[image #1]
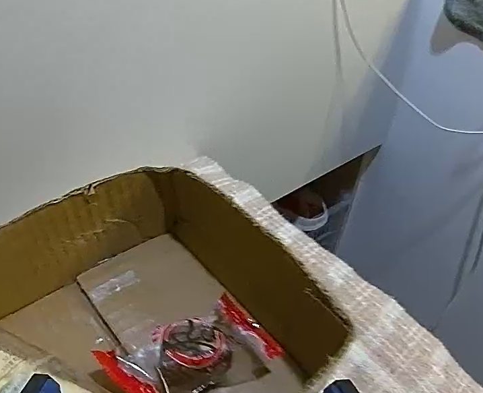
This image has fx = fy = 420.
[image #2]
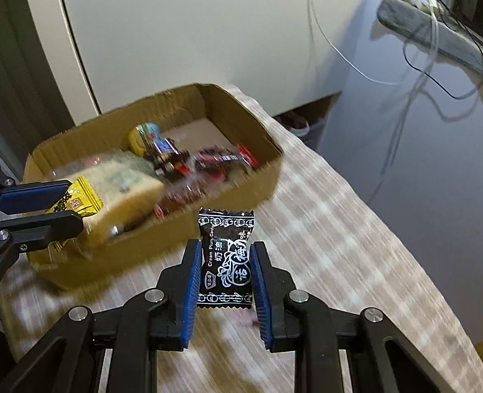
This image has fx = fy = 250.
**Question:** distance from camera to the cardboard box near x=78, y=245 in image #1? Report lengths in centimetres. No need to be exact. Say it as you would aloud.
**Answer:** twenty-six centimetres

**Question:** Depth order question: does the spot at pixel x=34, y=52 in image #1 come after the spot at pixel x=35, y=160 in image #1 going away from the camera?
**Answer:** no

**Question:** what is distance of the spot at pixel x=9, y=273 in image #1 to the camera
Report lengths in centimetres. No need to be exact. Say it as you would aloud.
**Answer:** twenty-three centimetres

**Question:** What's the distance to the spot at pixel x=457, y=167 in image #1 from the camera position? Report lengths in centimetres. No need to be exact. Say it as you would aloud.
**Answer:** sixty centimetres

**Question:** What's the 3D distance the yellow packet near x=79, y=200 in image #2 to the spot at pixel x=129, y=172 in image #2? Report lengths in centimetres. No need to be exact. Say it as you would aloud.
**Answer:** eleven centimetres

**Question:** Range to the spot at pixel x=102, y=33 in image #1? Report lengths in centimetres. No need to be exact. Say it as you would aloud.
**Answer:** twenty-seven centimetres

